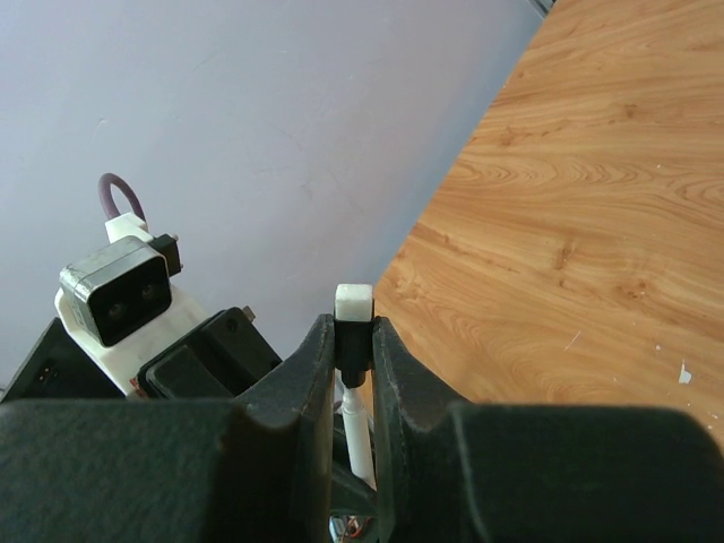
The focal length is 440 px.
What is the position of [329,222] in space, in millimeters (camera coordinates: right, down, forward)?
(-50, -79, 754)

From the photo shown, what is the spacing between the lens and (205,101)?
64.6 cm

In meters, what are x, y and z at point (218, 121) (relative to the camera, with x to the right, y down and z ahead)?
(-0.211, -0.221, 0.659)

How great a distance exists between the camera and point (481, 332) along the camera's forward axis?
0.490m

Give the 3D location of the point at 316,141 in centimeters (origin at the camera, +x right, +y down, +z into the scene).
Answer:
(-6.9, -20.5, 71.3)

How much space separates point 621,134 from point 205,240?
58.2 centimetres

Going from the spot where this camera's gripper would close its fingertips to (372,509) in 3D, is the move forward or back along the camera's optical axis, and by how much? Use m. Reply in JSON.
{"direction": "forward", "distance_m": 0.033}

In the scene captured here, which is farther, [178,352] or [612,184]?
[612,184]

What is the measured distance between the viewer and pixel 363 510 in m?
0.184

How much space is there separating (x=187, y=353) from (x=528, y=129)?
1.848ft

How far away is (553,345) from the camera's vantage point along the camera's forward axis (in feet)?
1.335

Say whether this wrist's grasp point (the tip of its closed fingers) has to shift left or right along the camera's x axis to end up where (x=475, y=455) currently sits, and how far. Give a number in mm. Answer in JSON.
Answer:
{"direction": "right", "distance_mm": 16}

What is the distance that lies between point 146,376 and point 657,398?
0.337 metres

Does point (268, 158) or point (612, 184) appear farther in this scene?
point (268, 158)

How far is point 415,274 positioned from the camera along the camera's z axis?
66.1 centimetres

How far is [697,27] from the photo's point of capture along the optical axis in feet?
1.495

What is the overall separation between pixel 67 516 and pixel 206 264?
715mm

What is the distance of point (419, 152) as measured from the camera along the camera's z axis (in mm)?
775

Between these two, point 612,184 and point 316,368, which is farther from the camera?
point 612,184

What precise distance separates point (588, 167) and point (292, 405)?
50.3cm

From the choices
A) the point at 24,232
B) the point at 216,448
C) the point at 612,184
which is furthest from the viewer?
the point at 24,232

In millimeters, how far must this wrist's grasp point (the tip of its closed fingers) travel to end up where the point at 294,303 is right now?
633

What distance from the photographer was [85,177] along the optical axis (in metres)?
0.620

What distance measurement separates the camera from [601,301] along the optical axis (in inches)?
15.31

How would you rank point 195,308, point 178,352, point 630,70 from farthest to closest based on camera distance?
point 630,70, point 195,308, point 178,352

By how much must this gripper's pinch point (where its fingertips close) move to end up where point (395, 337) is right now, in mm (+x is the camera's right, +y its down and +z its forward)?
(17, 0, -26)

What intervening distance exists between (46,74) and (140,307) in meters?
0.544
